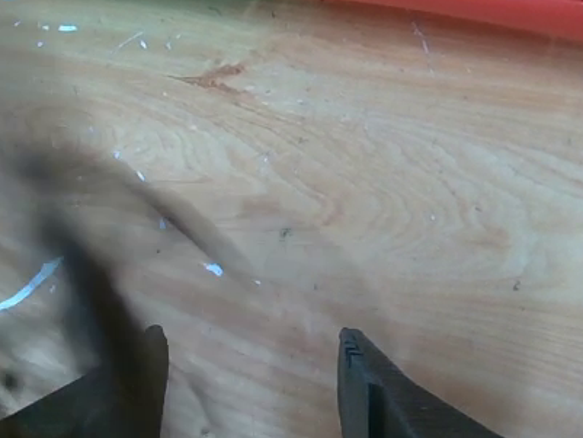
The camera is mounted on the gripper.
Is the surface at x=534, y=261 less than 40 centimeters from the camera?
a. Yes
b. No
a
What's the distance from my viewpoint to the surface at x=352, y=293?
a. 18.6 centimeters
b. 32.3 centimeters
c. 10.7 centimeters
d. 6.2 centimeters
a
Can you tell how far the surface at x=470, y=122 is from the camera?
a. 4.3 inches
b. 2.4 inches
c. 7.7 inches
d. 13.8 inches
c
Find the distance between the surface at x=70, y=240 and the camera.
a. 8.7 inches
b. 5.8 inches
a
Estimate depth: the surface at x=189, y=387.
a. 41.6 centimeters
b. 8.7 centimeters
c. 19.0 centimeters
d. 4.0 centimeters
c
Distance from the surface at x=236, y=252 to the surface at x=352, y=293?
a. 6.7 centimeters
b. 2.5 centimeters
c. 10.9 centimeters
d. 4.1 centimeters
d
